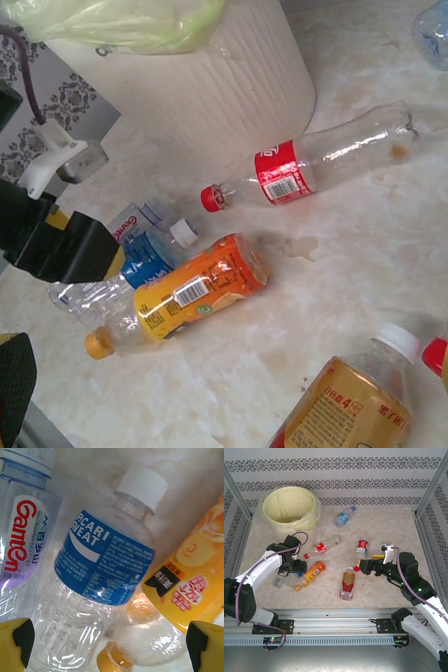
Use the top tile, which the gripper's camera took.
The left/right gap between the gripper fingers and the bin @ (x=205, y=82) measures 3 centimetres to the left.
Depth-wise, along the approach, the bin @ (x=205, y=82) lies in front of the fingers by 36 centimetres.
